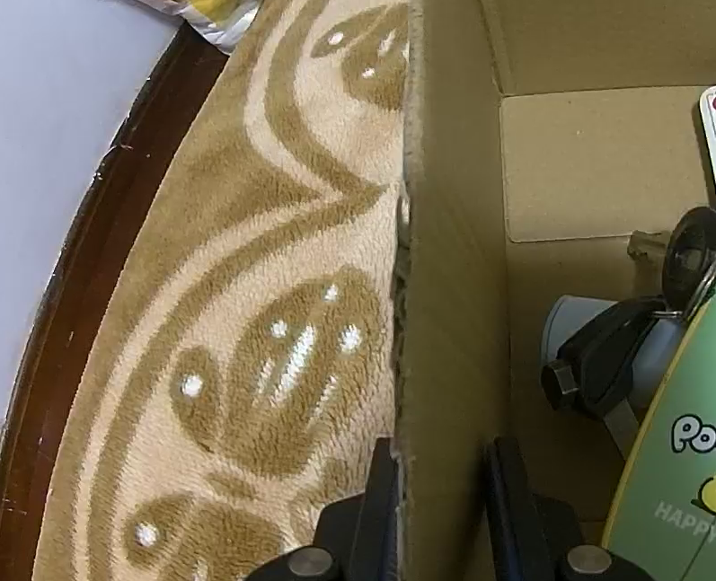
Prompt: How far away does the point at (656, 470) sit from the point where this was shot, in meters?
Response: about 0.108 m

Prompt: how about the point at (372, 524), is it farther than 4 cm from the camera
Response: yep

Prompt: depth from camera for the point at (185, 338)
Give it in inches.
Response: about 10.7 in

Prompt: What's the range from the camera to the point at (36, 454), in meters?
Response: about 0.927 m

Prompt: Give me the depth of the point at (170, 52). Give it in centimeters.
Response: about 108.8 cm

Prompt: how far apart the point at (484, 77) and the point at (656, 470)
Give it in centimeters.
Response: about 13.7 cm

